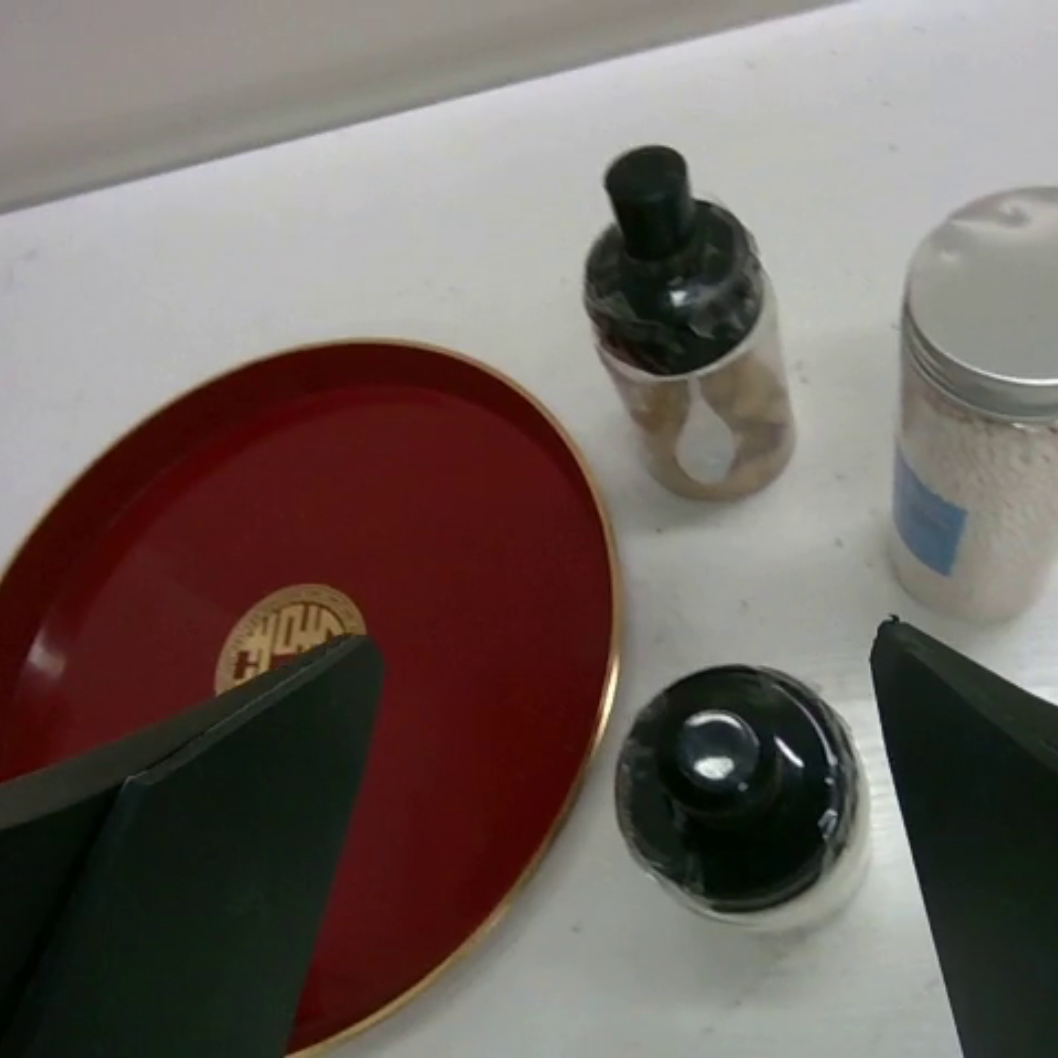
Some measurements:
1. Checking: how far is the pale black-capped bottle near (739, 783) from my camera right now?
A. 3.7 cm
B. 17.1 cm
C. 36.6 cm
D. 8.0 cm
B. 17.1 cm
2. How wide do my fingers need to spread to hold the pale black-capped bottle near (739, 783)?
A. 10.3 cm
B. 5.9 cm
B. 5.9 cm
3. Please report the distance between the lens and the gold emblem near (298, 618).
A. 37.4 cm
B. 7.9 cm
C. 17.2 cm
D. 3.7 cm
A. 37.4 cm
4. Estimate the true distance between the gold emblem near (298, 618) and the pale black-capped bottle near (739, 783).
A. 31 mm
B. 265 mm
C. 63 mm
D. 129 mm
B. 265 mm
